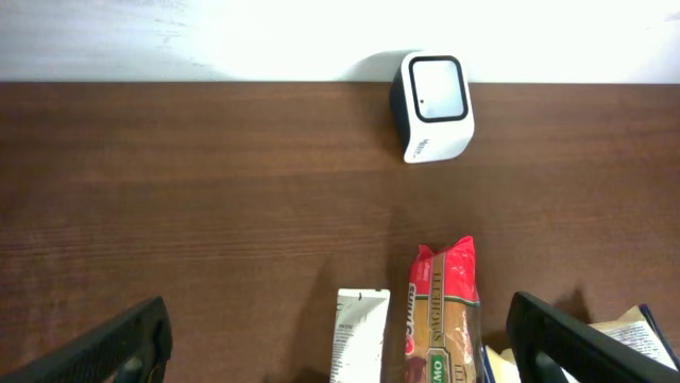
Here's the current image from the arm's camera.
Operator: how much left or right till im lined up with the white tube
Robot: Right by 0.021 metres
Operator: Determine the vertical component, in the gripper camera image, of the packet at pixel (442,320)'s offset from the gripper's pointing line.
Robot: Down by 0.197 metres
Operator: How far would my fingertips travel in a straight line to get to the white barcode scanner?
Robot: Around 0.393 metres
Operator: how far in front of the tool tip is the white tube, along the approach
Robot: Around 0.191 metres
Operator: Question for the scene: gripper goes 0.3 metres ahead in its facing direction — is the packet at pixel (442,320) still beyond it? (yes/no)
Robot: No
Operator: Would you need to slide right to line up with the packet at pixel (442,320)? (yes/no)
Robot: Yes
